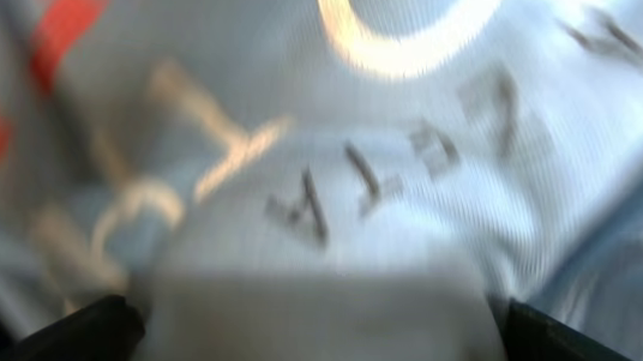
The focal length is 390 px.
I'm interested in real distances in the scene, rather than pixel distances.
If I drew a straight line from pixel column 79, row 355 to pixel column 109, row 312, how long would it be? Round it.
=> Measured point to point, pixel column 79, row 355 and pixel column 109, row 312 are 1 cm apart.
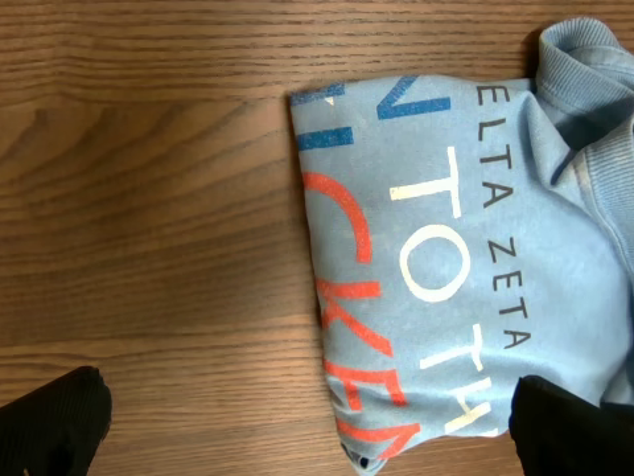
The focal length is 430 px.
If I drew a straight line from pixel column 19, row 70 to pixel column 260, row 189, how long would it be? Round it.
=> Measured point to point, pixel column 19, row 70 and pixel column 260, row 189 are 12 cm apart.
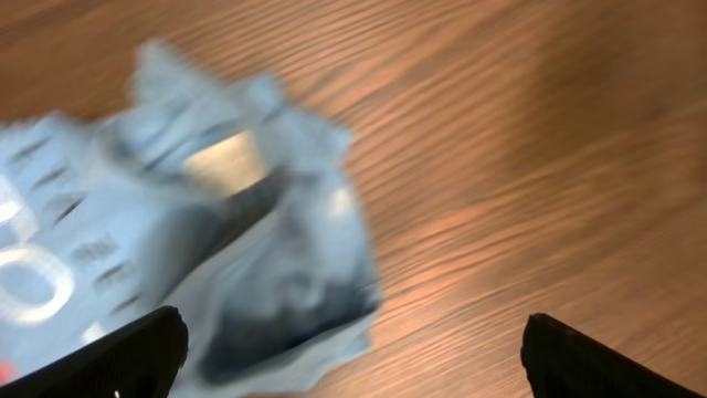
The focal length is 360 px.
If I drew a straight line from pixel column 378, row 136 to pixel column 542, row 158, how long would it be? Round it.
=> Measured point to point, pixel column 378, row 136 and pixel column 542, row 158 are 12 cm apart.
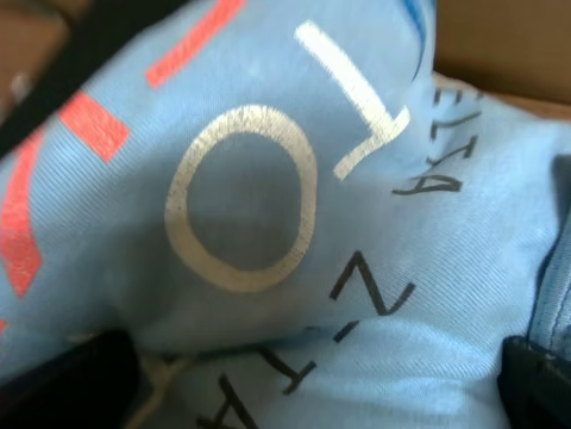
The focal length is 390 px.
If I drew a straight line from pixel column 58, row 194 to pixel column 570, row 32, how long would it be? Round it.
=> Measured point to point, pixel column 58, row 194 and pixel column 570, row 32 are 19 cm apart.
